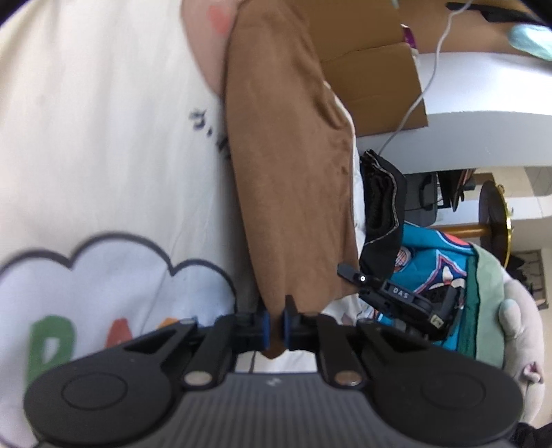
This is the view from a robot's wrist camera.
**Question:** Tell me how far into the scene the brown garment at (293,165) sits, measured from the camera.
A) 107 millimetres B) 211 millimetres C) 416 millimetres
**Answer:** B

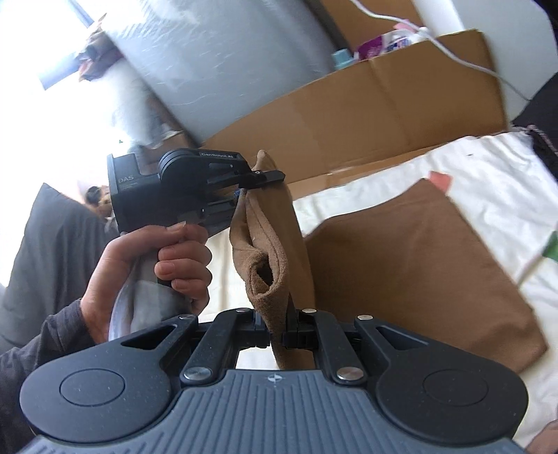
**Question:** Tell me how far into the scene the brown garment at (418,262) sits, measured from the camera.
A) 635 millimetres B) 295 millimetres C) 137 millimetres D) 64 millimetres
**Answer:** B

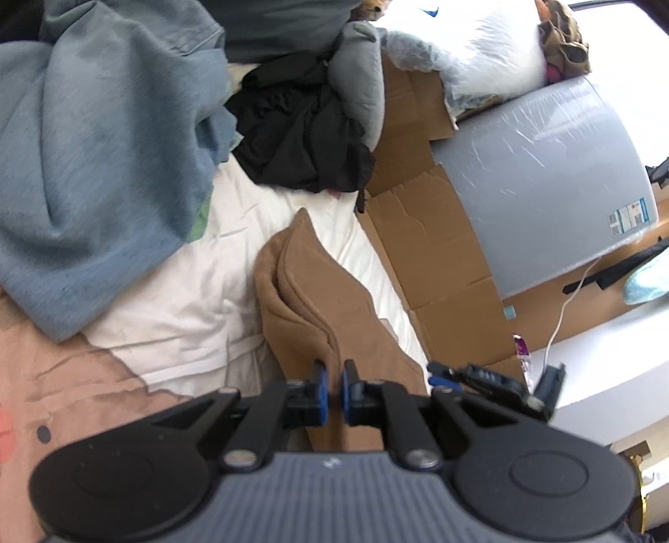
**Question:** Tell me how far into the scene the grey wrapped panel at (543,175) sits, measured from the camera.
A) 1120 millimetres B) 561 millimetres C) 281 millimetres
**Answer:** B

